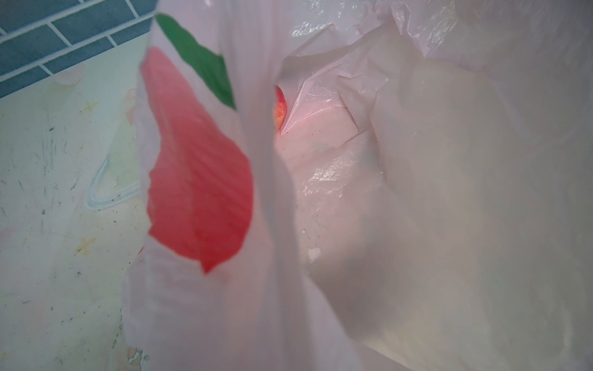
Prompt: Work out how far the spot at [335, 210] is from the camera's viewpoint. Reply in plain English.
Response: Somewhere near 0.235m.

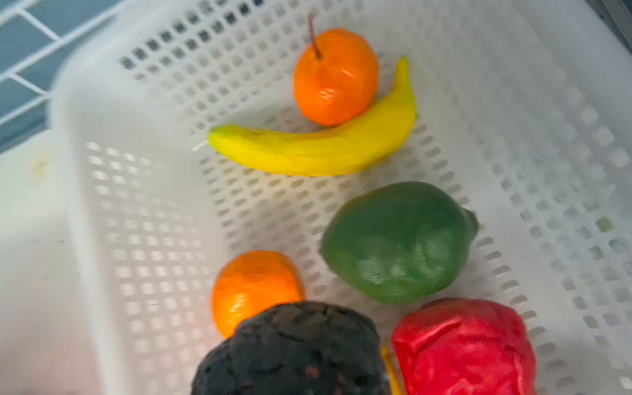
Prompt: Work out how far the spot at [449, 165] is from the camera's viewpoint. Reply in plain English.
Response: Somewhere near 0.266m.

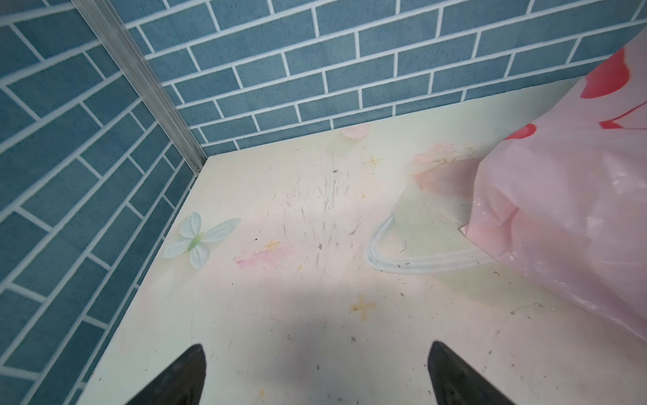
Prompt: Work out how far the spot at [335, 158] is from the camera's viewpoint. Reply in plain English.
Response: Somewhere near 0.376m.

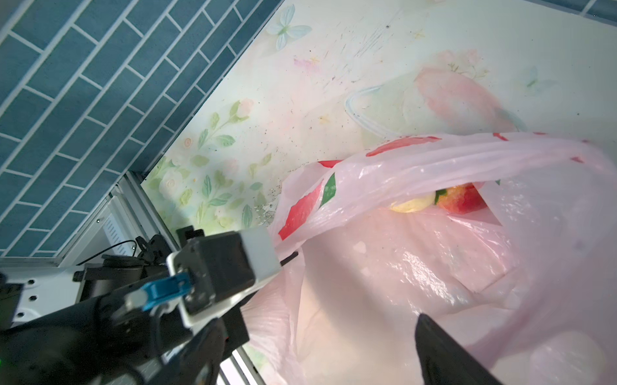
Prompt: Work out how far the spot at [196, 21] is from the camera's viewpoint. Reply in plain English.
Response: Somewhere near 0.498m.

